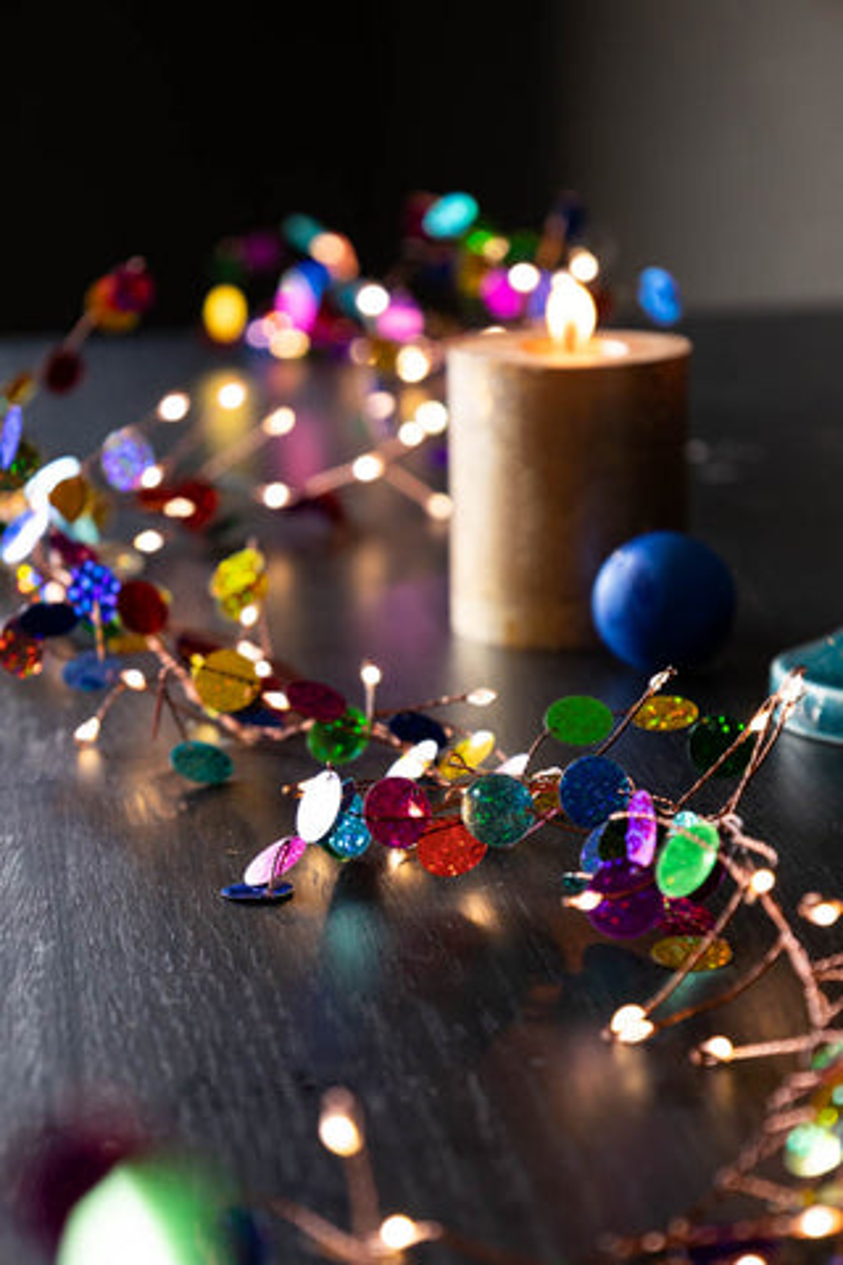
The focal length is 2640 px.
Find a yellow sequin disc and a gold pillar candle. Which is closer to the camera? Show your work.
Yellow sequin disc: at (683, 952), depth ≈ 59.5 cm
Gold pillar candle: at (557, 473), depth ≈ 78.1 cm
Compare the depths: 59.5 < 78.1
Closer to the camera: yellow sequin disc
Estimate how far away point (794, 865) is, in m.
0.634
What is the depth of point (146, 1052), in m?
0.566
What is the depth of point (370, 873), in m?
0.639
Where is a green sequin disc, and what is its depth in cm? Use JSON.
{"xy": [686, 855], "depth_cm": 56.6}
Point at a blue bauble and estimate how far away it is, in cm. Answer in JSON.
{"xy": [665, 602], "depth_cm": 75.2}
